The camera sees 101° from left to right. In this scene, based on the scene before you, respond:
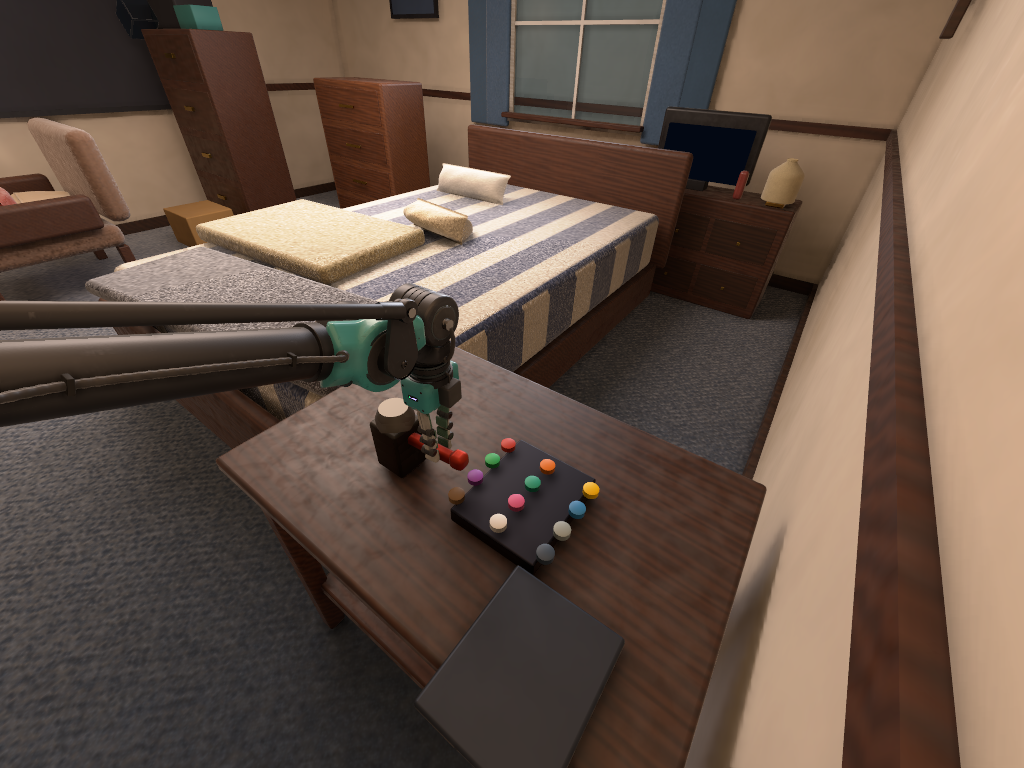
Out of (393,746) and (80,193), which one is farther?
(80,193)

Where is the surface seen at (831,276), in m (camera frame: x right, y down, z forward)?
(1.769, -0.595, 2.336)

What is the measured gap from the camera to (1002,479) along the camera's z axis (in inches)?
10.88

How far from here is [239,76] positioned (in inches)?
126.02

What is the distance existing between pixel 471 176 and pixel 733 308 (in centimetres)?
193.6

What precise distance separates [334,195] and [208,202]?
1.580 metres

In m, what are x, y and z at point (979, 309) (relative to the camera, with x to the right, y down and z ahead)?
(0.463, -0.074, 0.418)

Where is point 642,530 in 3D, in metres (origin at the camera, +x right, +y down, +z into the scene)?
(0.224, 0.251, 0.724)

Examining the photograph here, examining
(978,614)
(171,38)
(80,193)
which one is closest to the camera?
(978,614)

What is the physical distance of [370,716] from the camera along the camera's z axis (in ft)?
3.574

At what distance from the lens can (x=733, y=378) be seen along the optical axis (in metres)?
2.312

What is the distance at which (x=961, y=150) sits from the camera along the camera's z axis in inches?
30.56

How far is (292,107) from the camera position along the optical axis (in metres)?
4.512

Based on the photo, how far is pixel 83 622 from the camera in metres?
1.247

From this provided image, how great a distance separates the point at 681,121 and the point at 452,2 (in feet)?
8.371

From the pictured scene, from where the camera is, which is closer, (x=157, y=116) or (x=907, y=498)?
(x=907, y=498)

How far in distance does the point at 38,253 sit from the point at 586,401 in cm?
334.4

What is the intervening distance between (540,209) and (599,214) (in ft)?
1.183

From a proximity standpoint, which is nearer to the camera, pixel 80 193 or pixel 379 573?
pixel 379 573

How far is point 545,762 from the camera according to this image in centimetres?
46.3

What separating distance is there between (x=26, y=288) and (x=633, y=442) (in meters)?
4.212

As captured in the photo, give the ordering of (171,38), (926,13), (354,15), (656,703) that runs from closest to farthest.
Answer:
(656,703) < (926,13) < (171,38) < (354,15)

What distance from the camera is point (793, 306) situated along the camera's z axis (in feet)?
9.940
